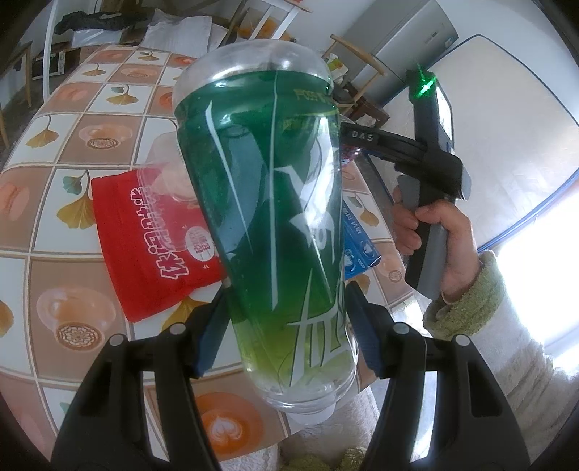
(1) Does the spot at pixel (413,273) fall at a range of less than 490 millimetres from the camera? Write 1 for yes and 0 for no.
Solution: 1
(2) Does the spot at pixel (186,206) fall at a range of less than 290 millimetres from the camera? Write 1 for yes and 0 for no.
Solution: 1
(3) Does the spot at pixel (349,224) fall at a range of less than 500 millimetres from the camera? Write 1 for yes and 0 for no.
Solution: 1
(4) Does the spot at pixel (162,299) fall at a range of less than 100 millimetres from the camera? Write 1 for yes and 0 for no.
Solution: 0
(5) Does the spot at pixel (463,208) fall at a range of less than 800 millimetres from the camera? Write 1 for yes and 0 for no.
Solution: 0
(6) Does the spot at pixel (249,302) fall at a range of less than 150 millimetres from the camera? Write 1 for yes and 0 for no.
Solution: 1
